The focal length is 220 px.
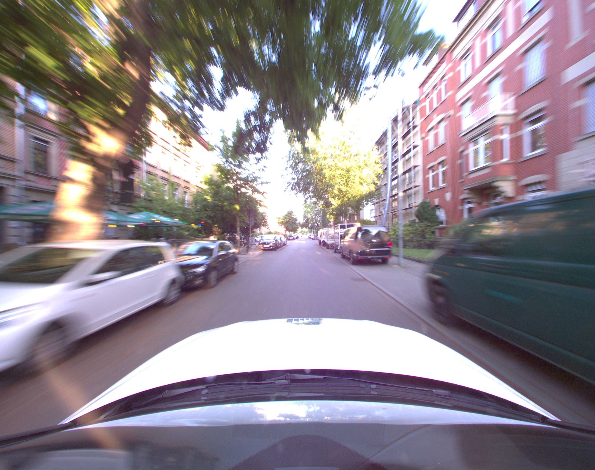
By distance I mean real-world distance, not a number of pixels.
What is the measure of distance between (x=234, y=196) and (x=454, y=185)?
694 inches

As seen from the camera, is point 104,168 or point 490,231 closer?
point 490,231

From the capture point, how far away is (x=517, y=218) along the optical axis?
251 cm

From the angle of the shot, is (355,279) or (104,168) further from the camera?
(355,279)

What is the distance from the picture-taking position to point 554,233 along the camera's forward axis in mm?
2086

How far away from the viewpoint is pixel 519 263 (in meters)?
2.36

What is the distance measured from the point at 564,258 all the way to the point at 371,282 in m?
5.36

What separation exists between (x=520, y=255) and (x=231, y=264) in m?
7.92

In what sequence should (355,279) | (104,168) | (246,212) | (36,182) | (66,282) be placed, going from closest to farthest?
(66,282), (104,168), (355,279), (36,182), (246,212)

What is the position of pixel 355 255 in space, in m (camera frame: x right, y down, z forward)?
(2.61, 1.06, 10.71)

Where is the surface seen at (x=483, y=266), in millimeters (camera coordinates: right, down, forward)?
(2313, 417, 2838)

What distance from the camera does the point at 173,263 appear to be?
17.2 ft

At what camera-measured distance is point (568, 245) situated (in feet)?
6.45

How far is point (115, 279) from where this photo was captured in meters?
3.60

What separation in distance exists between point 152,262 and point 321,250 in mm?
16937

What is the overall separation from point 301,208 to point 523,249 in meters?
55.2

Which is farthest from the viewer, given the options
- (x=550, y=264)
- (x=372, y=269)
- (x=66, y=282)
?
(x=372, y=269)

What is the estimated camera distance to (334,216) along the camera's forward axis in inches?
1031

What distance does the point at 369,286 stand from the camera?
257 inches

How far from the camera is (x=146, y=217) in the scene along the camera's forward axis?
14746 mm

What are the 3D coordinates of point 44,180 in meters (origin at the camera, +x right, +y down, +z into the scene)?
(-14.89, -3.04, 12.87)

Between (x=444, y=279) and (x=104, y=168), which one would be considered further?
(x=104, y=168)

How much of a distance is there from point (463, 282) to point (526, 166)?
13.8m
